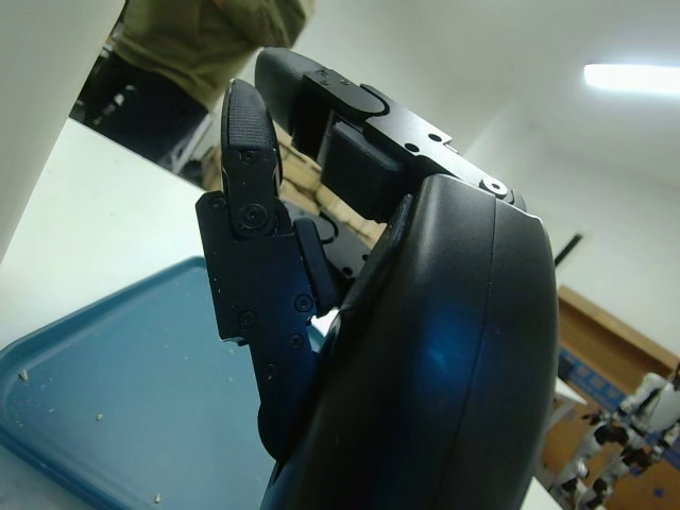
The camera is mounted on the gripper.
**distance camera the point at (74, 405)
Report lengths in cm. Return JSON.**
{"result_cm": 15.1}

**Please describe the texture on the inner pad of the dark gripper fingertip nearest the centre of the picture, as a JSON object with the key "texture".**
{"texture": "finely ridged"}

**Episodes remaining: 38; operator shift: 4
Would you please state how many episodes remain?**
38 episodes

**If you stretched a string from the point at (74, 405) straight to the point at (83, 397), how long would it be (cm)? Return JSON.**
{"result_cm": 0.6}

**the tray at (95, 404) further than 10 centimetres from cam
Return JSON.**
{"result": true}

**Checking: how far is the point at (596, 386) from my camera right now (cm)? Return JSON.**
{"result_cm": 248.5}

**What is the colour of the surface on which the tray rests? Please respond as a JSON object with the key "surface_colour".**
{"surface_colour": "white"}

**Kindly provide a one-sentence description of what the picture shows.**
A black robotic gripper is seen close up beside a blue tray on a white surface, with a person in an olive-coloured top standing in the background.

